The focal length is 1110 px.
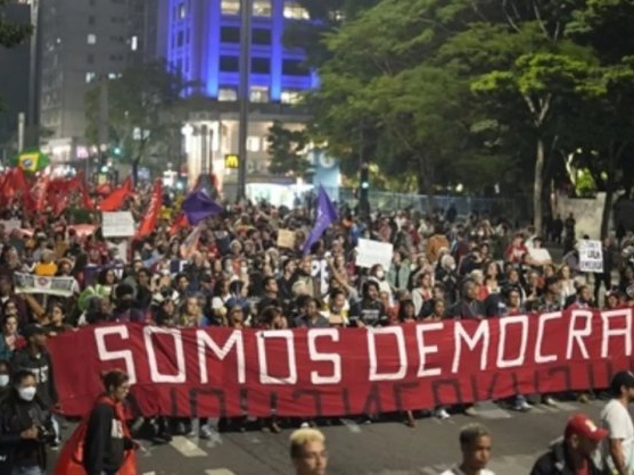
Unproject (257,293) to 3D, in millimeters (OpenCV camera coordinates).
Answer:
(-945, 900, 17808)

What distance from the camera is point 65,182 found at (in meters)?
34.6

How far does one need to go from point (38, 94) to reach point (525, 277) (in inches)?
683

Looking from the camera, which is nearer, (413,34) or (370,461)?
(370,461)

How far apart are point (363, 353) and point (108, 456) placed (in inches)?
218

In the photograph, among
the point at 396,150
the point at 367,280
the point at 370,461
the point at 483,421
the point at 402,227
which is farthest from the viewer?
the point at 396,150

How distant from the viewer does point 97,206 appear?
3645 cm

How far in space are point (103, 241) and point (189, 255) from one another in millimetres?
3126

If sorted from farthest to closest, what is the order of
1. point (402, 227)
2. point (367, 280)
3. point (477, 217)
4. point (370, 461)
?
point (477, 217), point (402, 227), point (367, 280), point (370, 461)

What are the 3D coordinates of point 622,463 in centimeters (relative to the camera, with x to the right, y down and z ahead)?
(187, 139, 682)

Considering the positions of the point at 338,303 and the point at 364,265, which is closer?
the point at 338,303

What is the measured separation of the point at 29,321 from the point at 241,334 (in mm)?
3146

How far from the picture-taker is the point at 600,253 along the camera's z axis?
20.0m

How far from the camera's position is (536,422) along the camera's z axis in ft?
42.0

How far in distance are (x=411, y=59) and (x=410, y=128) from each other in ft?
10.2

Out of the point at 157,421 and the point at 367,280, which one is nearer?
the point at 157,421

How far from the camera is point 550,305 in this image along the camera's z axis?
47.8 ft

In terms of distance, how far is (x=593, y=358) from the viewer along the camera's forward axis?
551 inches

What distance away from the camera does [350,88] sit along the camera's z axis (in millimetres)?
45738

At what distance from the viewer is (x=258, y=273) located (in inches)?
722

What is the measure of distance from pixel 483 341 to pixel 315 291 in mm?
4663

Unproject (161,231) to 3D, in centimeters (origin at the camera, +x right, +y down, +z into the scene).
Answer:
(-357, -14, 2552)

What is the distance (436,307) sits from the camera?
44.3 ft
